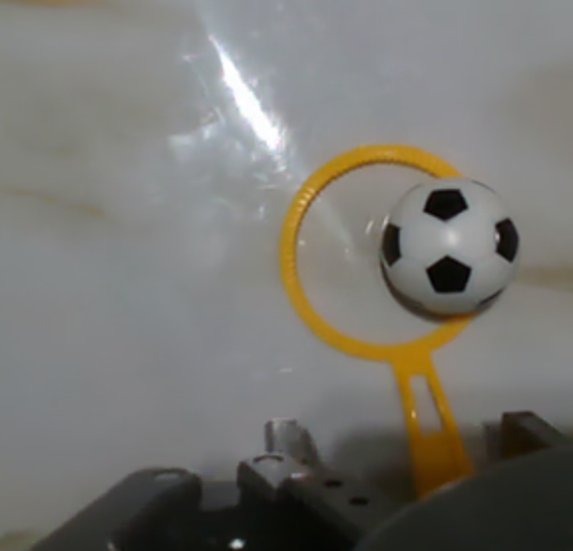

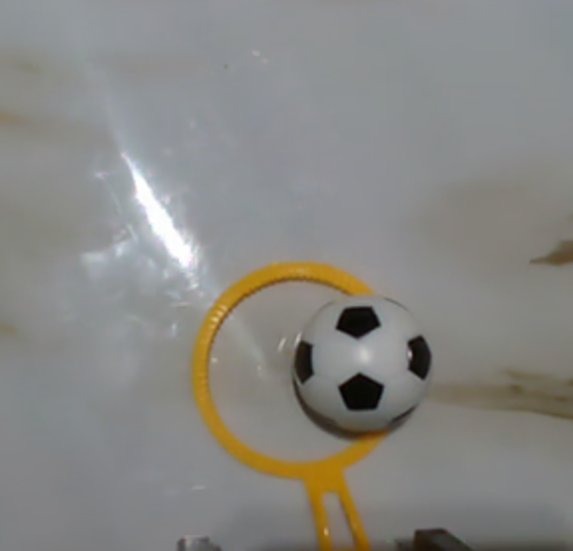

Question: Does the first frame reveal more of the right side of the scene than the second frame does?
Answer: no

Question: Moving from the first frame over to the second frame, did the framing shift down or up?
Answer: up

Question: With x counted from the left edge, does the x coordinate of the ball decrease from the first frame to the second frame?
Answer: yes

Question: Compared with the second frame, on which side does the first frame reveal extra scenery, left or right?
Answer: left

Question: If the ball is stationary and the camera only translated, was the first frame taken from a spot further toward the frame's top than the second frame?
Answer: no

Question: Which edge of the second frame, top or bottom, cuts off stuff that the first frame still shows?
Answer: bottom

